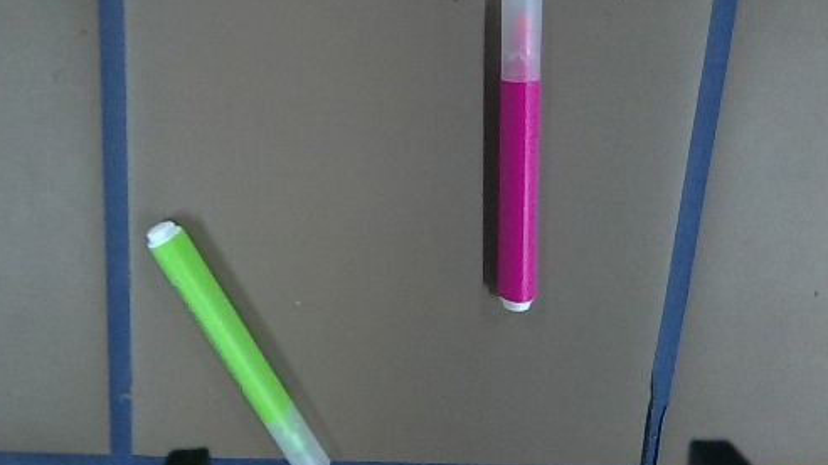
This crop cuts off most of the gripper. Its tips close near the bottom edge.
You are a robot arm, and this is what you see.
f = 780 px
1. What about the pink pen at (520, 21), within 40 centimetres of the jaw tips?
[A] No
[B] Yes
B
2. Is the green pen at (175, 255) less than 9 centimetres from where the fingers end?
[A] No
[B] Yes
A
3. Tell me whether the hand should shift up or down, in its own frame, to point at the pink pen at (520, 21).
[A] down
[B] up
B
